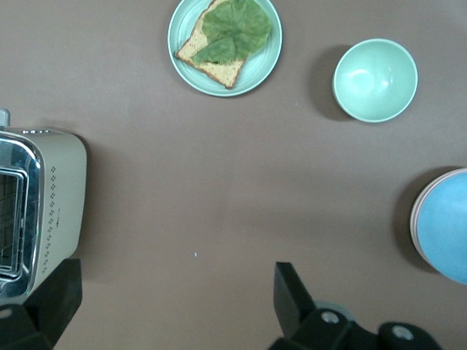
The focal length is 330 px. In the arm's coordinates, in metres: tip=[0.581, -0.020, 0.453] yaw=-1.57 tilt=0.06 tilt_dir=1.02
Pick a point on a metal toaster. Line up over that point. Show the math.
Metal toaster: at (30, 171)
Where the gripper would land: (206, 175)
Gap right in the image ~ -0.243 m
Gap up in the image ~ 0.028 m
Image right, in the arm's axes = (cos(yaw), sin(yaw)) = (cos(-1.57), sin(-1.57)) = (0.001, -1.000)
Image up, in the arm's axes = (-sin(yaw), cos(yaw)) = (1.000, 0.001)
Move = gap right * image right + gap up * image up = -0.243 * (0.001, -1.000) + 0.028 * (1.000, 0.001) = (0.028, 0.243) m
Target = tip + move = (0.581, -0.020) + (0.028, 0.243) = (0.609, 0.223) m
Distance to move = sqrt(0.028**2 + 0.243**2) = 0.245 m
Already lined up (within 0.02 m)? 0.245 >= 0.02, so no
